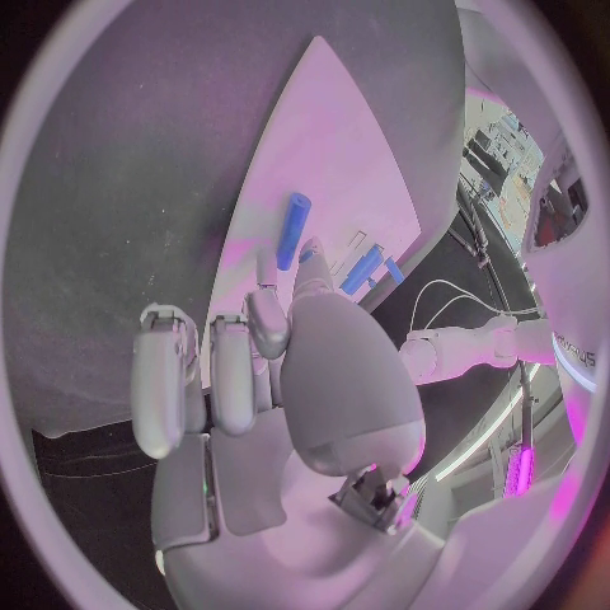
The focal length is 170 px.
Input: Guess how far the spot at (303, 167) is from the lens. (in mm)
Output: 93 mm
Input: Quick one: depth of the spot at (261, 169), in mm?
Output: 82 mm
Input: How much is the distance from the spot at (231, 156) to the spot at (261, 169), in mm?
Output: 17 mm
Input: Camera distance of the spot at (311, 136), in mm?
Output: 80 mm
Input: How far is the spot at (365, 183) from me, looking through this camera, in mm?
Output: 129 mm
Input: How do the spot at (366, 268) and the spot at (231, 156) compare, which is closer to the camera?
Output: the spot at (231, 156)
